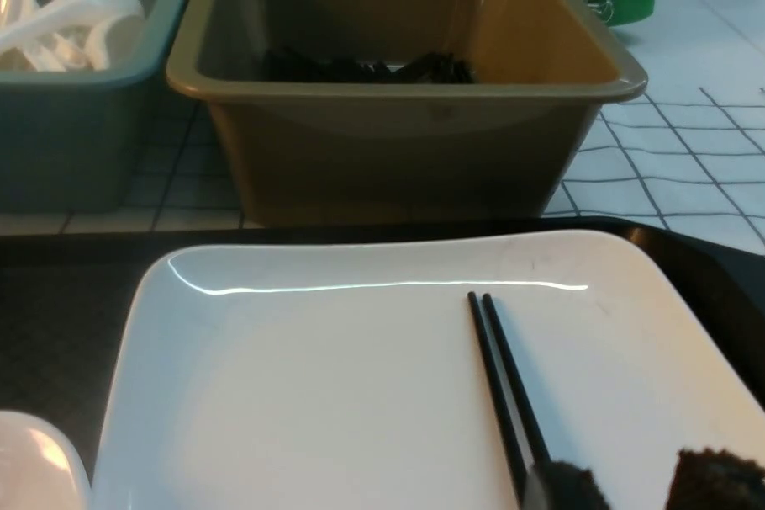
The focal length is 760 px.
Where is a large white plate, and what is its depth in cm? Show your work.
Pixel: (301, 455)
Edges: (102, 436), (760, 408)
Span in the image = √((760 - 102)² + (436 - 408)²) = 659 px
Real span ≈ 26.0 cm
Distance from the camera = focal length · real span / span in the image = 760 · 26.0 / 659 = 30.0 cm
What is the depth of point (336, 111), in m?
0.365
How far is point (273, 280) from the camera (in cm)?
36.9
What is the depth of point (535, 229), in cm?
41.6
